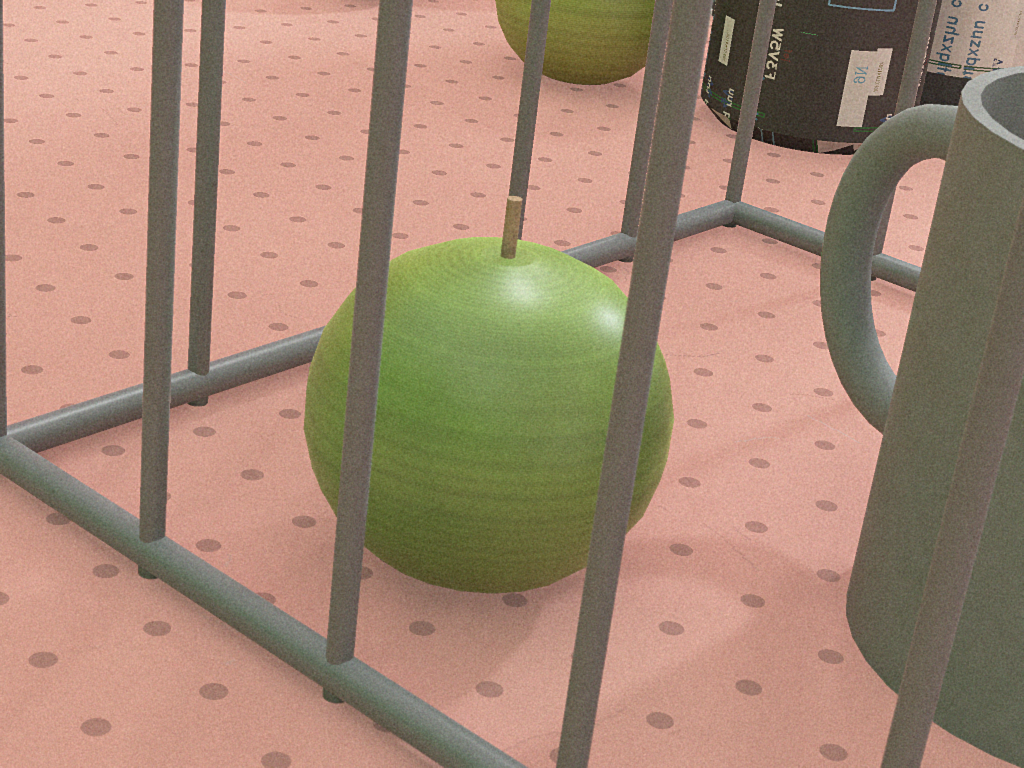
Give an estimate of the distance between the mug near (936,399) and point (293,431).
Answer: The 3D distance between the mug near (936,399) and point (293,431) comes to 5 in.
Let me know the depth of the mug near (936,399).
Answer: Measured from the camera, the mug near (936,399) is 11 in away.
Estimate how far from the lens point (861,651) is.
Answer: Measured from the camera, point (861,651) is 12 in away.
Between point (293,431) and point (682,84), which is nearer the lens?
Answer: Measured from the camera, the closer of point (682,84) and point (293,431) is point (682,84).
